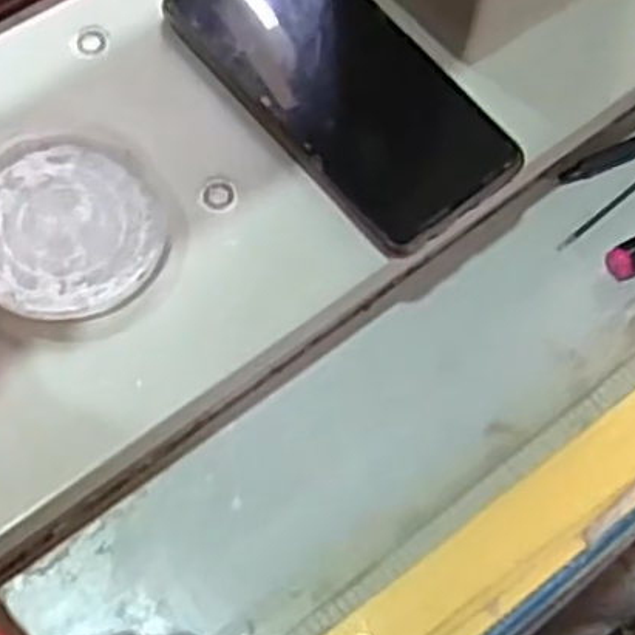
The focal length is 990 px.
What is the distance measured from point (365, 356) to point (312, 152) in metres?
0.098

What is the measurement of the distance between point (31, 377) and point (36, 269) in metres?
0.047

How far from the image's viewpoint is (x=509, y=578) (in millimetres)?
431

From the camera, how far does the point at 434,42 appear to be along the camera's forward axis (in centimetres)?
46.4

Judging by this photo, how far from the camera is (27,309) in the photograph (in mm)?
405

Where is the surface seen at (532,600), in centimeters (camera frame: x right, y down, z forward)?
(9.3, 12.4, 43.2)

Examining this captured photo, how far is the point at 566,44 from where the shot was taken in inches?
18.97

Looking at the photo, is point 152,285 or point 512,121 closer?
point 152,285

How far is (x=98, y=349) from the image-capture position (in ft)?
1.328

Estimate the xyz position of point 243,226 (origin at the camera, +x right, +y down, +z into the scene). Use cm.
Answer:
(-3.3, -3.9, 43.3)

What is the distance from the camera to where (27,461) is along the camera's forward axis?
15.17 inches

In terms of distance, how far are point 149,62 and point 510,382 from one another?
0.730 feet

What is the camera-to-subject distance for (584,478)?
0.449m

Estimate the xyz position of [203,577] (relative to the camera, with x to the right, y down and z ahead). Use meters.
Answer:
(-0.050, 0.113, 0.425)

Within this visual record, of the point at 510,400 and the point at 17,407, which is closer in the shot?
the point at 17,407

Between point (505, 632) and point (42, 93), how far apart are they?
0.315m

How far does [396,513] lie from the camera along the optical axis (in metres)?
0.440

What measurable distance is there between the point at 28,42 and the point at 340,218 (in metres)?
0.170

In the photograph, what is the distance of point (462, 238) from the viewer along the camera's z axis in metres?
0.492

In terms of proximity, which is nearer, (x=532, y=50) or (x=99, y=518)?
(x=99, y=518)

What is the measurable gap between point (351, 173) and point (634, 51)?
0.515ft
